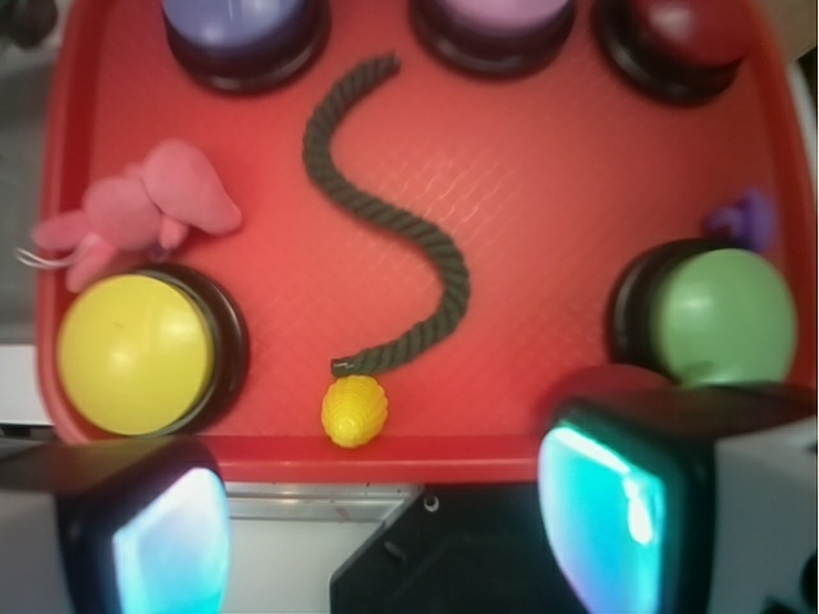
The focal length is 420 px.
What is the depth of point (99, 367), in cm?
16.8
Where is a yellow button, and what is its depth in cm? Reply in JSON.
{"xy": [135, 351], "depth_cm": 16.9}
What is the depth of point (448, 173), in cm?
20.9
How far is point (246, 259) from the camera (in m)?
0.207
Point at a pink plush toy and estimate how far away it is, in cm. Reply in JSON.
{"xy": [143, 210], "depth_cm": 17.9}
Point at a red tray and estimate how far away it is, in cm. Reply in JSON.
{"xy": [556, 172], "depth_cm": 20.9}
